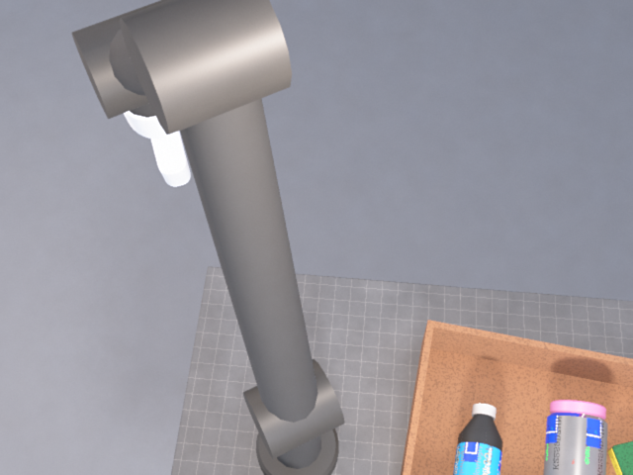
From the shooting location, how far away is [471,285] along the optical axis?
1891 millimetres

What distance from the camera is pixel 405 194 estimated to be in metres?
2.010

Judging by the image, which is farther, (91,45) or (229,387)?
(229,387)

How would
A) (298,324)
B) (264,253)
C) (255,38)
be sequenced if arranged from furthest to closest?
(298,324), (264,253), (255,38)

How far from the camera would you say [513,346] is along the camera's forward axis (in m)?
1.094

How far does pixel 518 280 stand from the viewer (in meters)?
1.896

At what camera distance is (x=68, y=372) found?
1.798m

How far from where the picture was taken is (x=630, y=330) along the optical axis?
1170mm

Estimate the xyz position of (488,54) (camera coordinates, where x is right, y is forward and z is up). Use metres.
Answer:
(0.453, 2.218, 0.482)

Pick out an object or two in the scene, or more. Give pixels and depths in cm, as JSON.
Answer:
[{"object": "bottle", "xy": [479, 444], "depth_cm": 103.5}]

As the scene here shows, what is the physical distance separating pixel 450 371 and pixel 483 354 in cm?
5.0

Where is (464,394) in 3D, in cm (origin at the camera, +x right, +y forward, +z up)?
(19.8, 112.4, -21.0)

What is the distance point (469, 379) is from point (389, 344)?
0.386 feet

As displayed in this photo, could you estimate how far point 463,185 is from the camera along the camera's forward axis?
2.020 meters

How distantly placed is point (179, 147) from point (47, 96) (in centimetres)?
143.1

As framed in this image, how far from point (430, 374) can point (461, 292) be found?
0.135m

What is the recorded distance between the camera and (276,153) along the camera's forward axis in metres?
2.070

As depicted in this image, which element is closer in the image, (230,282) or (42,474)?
(230,282)
